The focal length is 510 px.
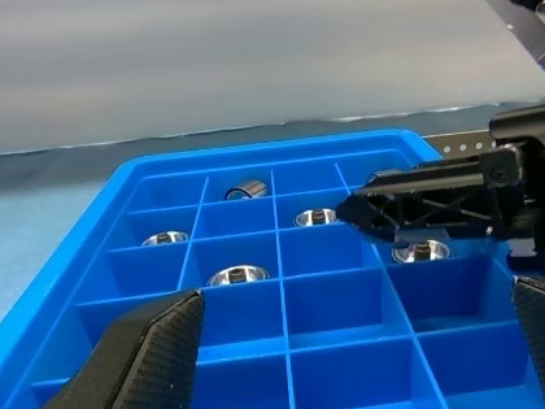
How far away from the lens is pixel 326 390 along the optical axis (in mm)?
223

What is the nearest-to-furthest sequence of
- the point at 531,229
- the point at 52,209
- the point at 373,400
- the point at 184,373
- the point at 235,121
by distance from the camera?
the point at 184,373 < the point at 531,229 < the point at 373,400 < the point at 52,209 < the point at 235,121

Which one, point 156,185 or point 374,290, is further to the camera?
point 156,185

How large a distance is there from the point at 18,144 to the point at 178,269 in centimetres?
51.0

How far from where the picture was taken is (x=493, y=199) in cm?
18.5

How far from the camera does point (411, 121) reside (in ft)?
2.154

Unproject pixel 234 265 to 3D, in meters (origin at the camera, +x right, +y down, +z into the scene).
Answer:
(-0.023, 0.037, 0.308)

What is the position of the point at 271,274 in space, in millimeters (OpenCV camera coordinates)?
(0, 43, 310)

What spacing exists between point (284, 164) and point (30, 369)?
0.248m

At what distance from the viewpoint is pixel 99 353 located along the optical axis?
0.245 feet

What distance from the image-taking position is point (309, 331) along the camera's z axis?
0.915ft

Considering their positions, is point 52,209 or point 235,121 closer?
point 52,209

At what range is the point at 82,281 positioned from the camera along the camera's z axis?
0.884ft

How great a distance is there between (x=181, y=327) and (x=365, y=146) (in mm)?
335

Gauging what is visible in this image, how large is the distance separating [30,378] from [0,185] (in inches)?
18.88

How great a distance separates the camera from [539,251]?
18.3 centimetres

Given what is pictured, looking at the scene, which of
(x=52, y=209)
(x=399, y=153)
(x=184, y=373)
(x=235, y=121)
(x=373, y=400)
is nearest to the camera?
(x=184, y=373)

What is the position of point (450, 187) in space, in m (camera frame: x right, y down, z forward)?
(0.069, -0.006, 0.194)

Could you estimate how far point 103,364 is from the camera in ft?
0.238

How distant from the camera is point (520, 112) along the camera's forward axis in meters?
0.189

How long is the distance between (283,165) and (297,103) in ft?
0.994

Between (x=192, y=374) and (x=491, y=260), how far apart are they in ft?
0.661

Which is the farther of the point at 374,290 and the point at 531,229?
the point at 374,290
